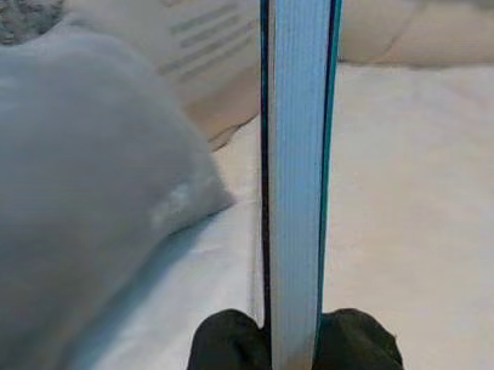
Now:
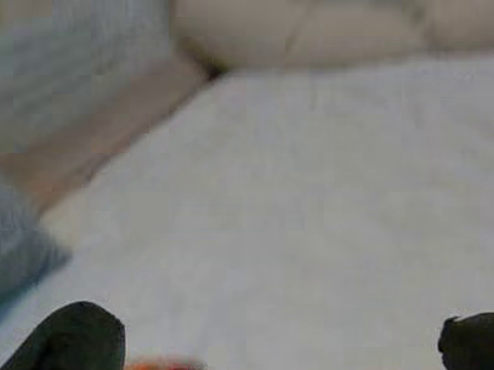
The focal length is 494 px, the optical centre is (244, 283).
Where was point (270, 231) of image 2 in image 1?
[401, 194]
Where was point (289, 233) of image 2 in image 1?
[419, 197]
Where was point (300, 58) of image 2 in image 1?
[401, 56]
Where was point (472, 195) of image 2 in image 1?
out of view
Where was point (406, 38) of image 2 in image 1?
out of view
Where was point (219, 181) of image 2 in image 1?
[346, 153]
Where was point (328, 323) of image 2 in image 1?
[465, 261]
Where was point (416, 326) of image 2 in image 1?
out of view
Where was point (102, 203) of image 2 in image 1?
[247, 162]
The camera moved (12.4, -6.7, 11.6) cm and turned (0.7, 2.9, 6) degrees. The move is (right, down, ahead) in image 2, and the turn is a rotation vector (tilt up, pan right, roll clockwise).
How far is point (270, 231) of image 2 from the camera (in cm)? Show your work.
Match in image 1: (401, 194)
Lens distortion: small
Without the rotation = (401, 194) rotated by (-0.7, -2.9, -6) degrees = (364, 187)
Parallax in x = 364 - 270 = 94 px
Pixels from centre = 364 - 244 = 120 px
Depth = (focal length · move right - pixels from centre · move ahead) / parallax = (494 · 12.4 - 120 · 11.6) / 94 = (6125.6 - 1392) / 94 = 4733.6 / 94 = 50.4 cm
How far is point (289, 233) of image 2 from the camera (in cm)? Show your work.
Match in image 1: (419, 197)
Lens distortion: small
Without the rotation = (419, 197) rotated by (-0.7, -2.9, -6) degrees = (382, 188)
Parallax in x = 382 - 289 = 93 px
Pixels from centre = 382 - 244 = 138 px
Depth = (focal length · move right - pixels from centre · move ahead) / parallax = (494 · 12.4 - 138 · 11.6) / 93 = (6125.6 - 1600.8) / 93 = 4524.8 / 93 = 48.7 cm
